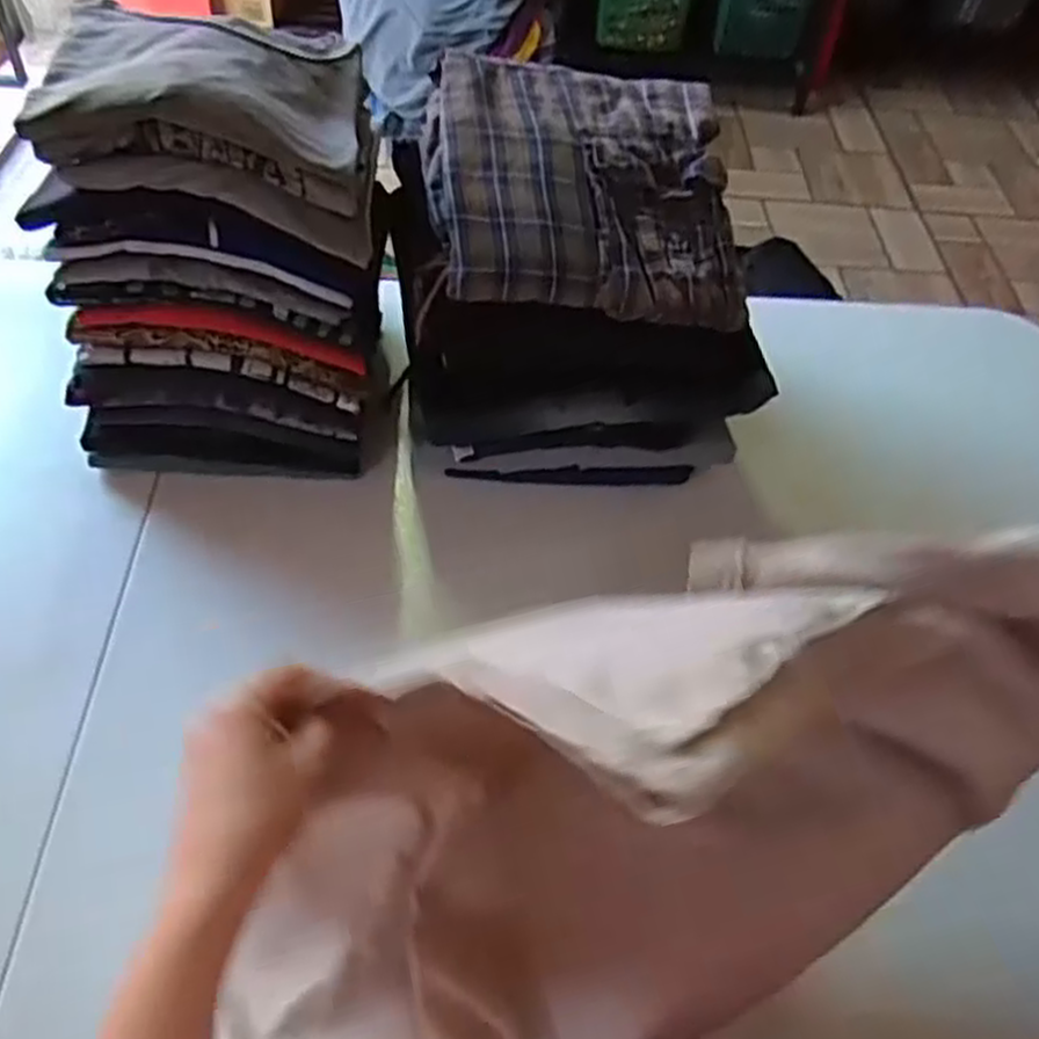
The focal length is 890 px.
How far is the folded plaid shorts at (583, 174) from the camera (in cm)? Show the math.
Opposite edges: (425, 186), (725, 186)
True span: about 22.1 cm
Span in pixels = 725 - 425 = 300 px
Depth = focal length * true span / span in pixels = 890 * 22.1 / 300 = 65.6 cm
